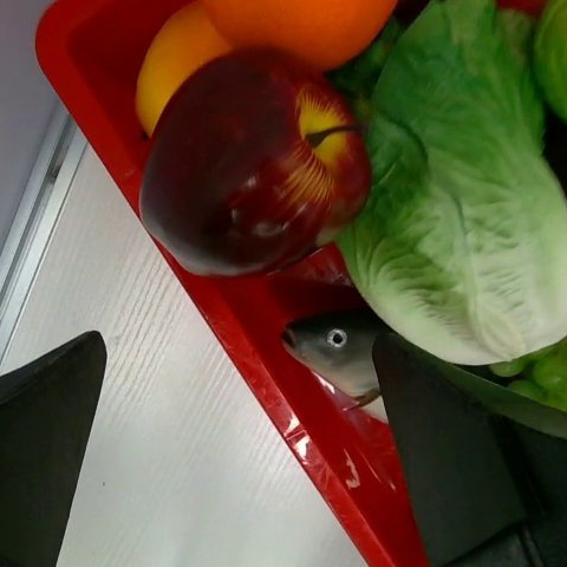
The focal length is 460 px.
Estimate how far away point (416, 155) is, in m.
0.176
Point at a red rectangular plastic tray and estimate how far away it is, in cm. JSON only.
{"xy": [254, 326], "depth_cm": 22.4}
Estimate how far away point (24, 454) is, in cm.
9.5
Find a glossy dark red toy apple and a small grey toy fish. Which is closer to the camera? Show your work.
Glossy dark red toy apple: at (247, 165), depth ≈ 14.4 cm
Small grey toy fish: at (336, 349), depth ≈ 23.7 cm
Comparison: 14.4 < 23.7
Closer: glossy dark red toy apple
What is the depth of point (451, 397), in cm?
9.7
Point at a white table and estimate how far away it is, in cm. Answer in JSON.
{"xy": [165, 449], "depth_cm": 31.0}
